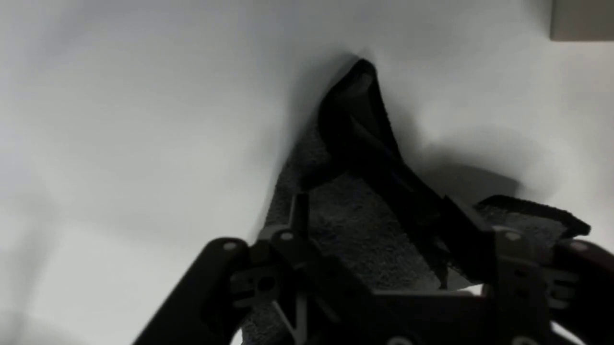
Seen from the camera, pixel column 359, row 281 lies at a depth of 9.2 centimeters.
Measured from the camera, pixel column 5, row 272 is 22.5 centimeters away.
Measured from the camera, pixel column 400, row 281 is 18.4 centimeters away.
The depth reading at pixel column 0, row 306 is 23.4 centimeters.
